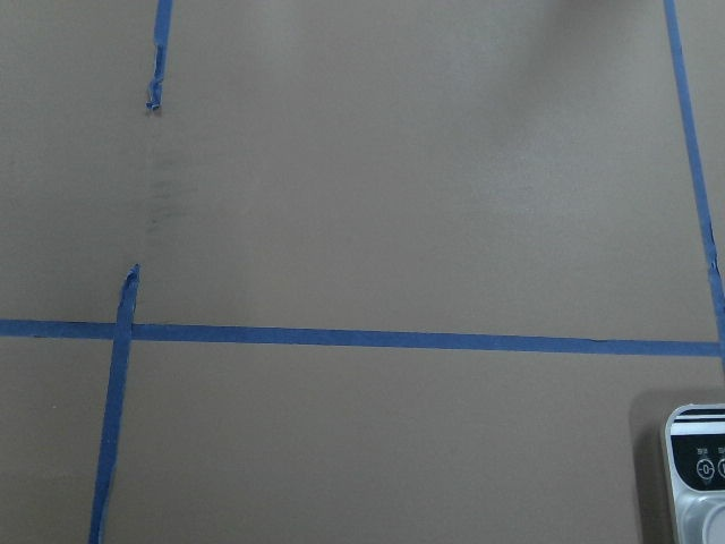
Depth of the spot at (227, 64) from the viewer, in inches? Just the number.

14.5

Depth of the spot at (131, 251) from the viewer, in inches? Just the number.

12.9

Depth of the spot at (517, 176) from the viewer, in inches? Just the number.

14.8

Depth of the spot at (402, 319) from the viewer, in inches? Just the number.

13.4

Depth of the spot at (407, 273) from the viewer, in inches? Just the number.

13.7

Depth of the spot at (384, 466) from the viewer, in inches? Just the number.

12.5

